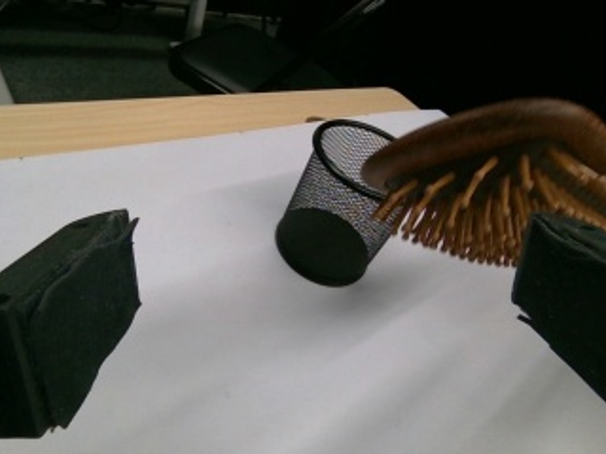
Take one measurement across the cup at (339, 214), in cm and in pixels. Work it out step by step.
True size ≈ 12.8 cm
Opposite edges: (314, 280), (373, 126)
Apparent size = √((373 − 314)² + (280 − 126)²) = 165 px
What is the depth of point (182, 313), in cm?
26.8
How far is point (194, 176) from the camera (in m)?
0.362
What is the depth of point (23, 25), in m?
1.603
